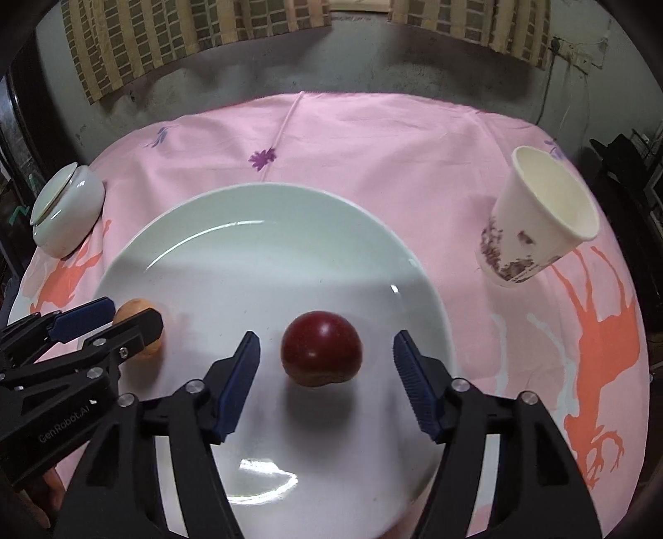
camera range to the spot at (308,237) = 0.18 m
distance from camera to the spot at (417,315) = 0.13 m
sensor-to-spot at (300,209) distance = 0.18 m
the spot at (418,325) camera distance = 0.13 m
camera-to-spot at (383,134) distance = 0.24 m
